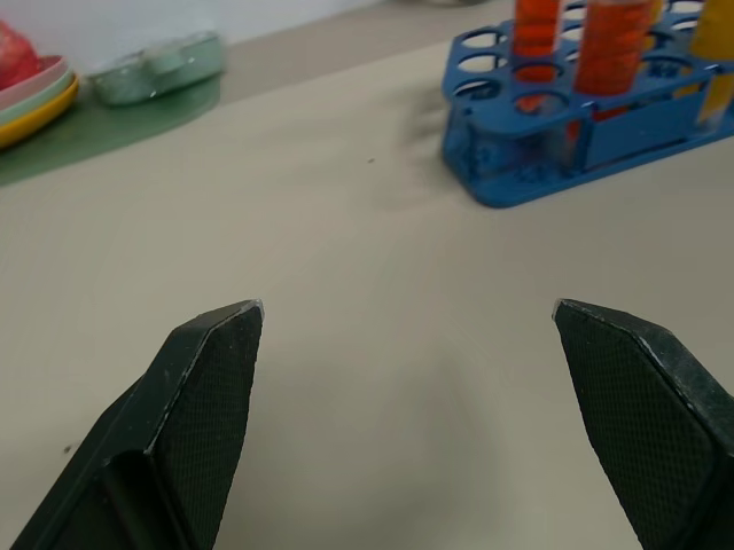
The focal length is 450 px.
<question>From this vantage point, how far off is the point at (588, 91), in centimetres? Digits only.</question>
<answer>22.6</answer>
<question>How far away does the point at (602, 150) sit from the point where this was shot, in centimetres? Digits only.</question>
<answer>23.8</answer>
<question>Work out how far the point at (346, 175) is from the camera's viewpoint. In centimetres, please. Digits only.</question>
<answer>28.5</answer>
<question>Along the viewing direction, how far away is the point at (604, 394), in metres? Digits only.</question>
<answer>0.082</answer>
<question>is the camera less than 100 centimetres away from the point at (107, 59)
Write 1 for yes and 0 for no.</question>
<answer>1</answer>
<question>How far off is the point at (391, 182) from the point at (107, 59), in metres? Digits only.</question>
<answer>0.450</answer>
